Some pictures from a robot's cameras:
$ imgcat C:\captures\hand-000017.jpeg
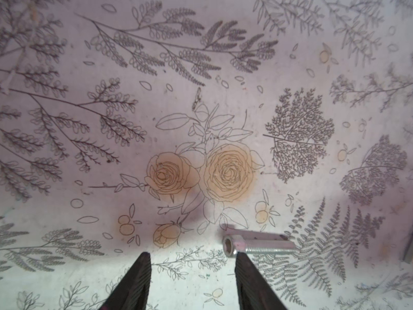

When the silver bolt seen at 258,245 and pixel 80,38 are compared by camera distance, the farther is the silver bolt seen at 258,245.
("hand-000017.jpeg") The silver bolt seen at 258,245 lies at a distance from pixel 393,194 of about 14.8 centimetres.
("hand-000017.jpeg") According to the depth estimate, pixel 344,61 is 13.5 centimetres from the camera.
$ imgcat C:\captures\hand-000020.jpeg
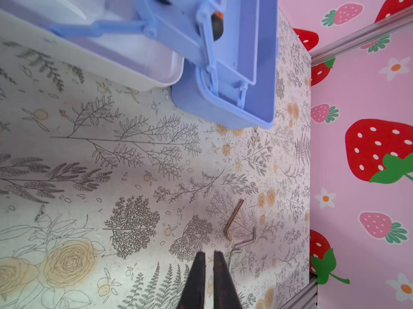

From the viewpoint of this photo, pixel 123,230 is 18.9 centimetres away.
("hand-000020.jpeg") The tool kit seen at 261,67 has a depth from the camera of 29.4 centimetres.
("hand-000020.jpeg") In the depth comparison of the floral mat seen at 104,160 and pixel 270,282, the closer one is the floral mat seen at 104,160.
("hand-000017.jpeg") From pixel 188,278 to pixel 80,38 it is 15.3 centimetres.
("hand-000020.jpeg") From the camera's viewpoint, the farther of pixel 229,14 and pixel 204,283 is pixel 229,14.
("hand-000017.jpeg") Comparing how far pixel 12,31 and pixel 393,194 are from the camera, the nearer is pixel 12,31.
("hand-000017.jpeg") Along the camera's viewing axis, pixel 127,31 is 9.0 centimetres out.
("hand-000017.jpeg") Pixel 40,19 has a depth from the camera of 7.8 centimetres.
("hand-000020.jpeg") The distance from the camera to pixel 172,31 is 13.2 centimetres.
